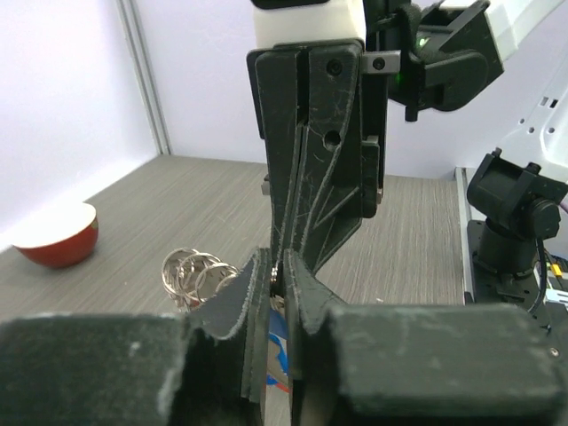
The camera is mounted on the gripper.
Is point (99, 47) further back in the scene than point (371, 280)?
Yep.
Of point (517, 159) and point (302, 192), which has the smaller depth?
Point (302, 192) is closest.
Can you tell me which is farther away, point (483, 82) or point (205, 67)?
Looks like point (205, 67).
Looking at this photo, what's the depth of point (184, 91)? Measure in cm.
Roughly 83.2 cm.
